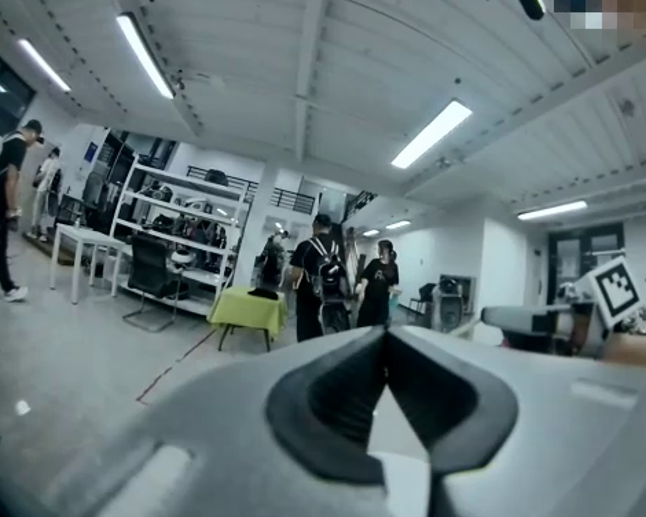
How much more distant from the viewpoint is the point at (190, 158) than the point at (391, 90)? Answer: 4.88 m.
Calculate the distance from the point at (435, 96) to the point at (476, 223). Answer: 2.74 m.
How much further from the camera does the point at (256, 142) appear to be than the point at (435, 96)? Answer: 2.01 m.
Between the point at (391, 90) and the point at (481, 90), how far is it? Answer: 0.94 m.
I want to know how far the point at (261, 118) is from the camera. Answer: 2.75 m.
